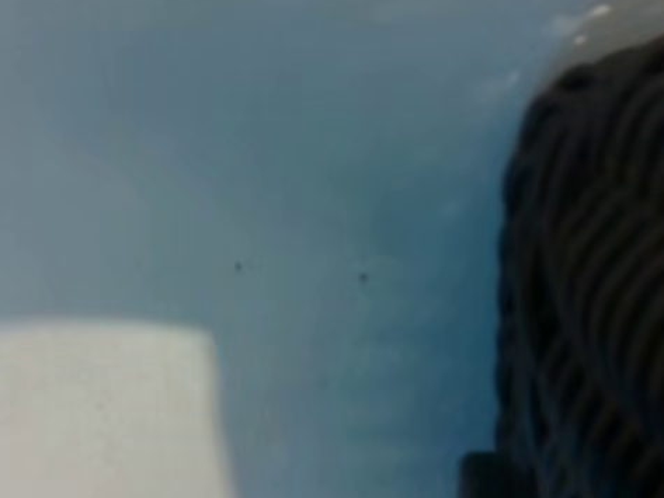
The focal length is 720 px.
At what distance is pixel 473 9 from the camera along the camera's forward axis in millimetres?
128

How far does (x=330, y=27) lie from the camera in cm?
12.0

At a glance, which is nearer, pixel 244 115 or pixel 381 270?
pixel 244 115

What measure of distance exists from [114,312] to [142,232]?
1.6cm

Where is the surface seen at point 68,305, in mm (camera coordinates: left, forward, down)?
(45, 124, 10)

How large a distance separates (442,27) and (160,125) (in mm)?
52

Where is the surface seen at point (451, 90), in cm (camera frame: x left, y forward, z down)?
(-2.2, 13.3, -2.9)

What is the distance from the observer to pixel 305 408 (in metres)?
0.16

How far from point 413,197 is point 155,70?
55 mm

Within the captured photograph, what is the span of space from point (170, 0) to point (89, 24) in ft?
0.04

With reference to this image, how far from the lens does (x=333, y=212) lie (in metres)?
0.14

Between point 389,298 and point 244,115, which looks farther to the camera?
point 389,298

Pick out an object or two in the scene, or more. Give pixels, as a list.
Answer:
- basket wall (638, 319)

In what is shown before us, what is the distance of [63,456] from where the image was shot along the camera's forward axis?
5.46 inches

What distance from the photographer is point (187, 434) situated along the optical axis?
14.8 cm

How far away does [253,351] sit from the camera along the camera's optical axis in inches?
5.69

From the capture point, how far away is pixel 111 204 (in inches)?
4.69
